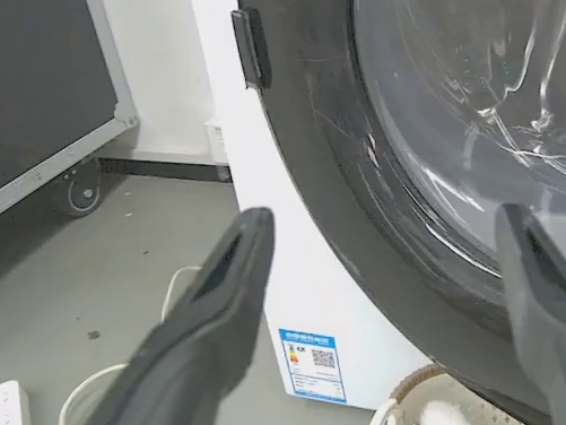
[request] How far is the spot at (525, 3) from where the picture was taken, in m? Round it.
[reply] 0.38 meters.
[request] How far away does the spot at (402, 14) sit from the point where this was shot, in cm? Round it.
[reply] 41 centimeters.
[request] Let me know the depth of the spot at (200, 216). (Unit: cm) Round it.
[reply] 119 centimeters.
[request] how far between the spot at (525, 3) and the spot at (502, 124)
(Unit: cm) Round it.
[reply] 10 centimeters.
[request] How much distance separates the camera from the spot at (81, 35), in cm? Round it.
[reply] 115 centimeters.
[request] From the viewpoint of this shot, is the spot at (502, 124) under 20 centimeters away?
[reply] No.
